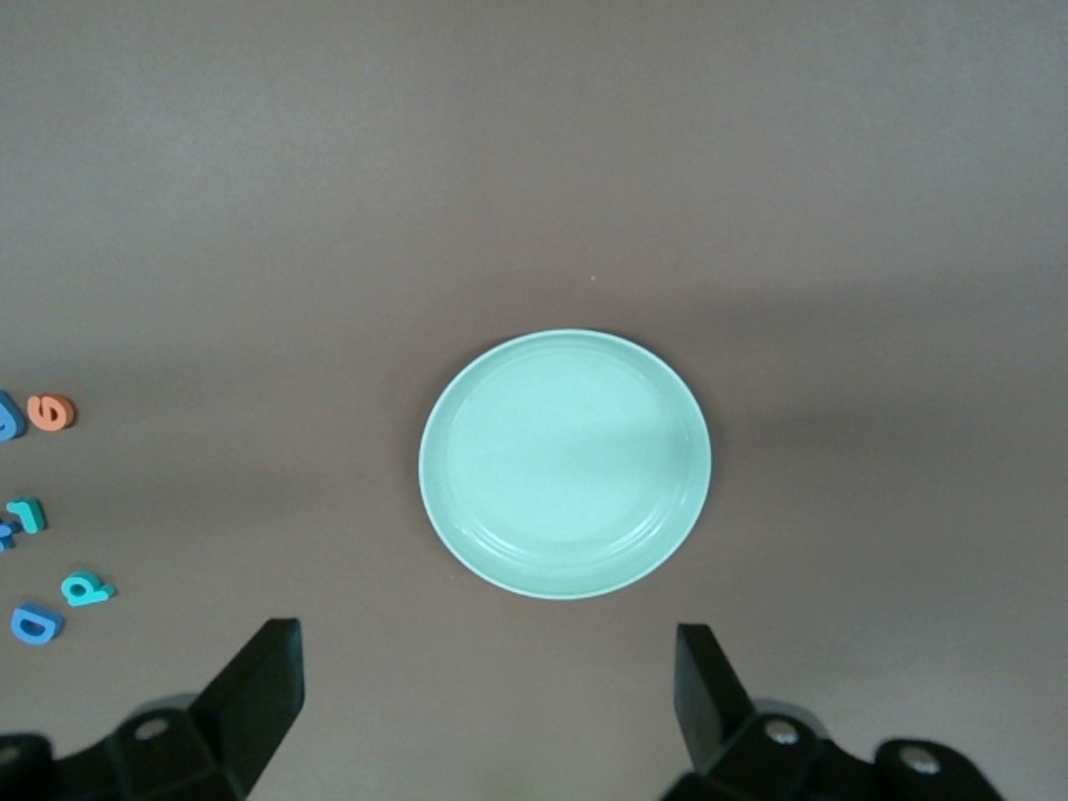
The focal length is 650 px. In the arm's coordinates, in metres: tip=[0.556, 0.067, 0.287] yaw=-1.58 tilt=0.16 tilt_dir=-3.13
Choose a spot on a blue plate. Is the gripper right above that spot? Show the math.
Blue plate: at (564, 454)
Where the gripper would land: (515, 377)
Gap right in the picture: about 0.034 m
Gap up in the picture: about -0.058 m
Picture right, in the arm's axes = (cos(yaw), sin(yaw)) = (cos(-1.58), sin(-1.58)) = (-0.009, -1.000)
Picture up, in the arm's axes = (-sin(yaw), cos(yaw)) = (1.000, -0.009)
Move = gap right * picture right + gap up * picture up = 0.034 * (-0.009, -1.000) + (-0.058) * (1.000, -0.009) = (-0.058, -0.033) m
New position = tip + move = (0.556, 0.067) + (-0.058, -0.033) = (0.498, 0.034) m
Distance to move = sqrt((-0.058)^2 + (-0.033)^2) = 0.067 m
Lined up (within 0.02 m)? 0.067 >= 0.02, so no
